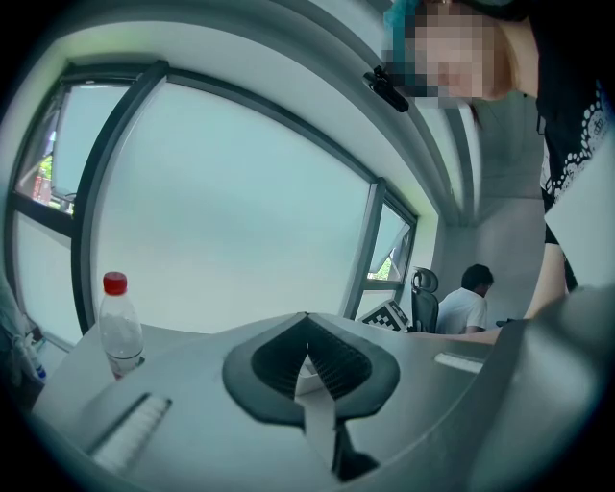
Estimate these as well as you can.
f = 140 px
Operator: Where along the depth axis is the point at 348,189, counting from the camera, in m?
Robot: 1.048
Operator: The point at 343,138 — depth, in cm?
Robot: 77.8
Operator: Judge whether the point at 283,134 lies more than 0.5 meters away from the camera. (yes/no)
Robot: Yes.
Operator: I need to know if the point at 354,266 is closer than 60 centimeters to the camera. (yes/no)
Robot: No.
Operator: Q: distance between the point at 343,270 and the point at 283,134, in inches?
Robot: 40.4
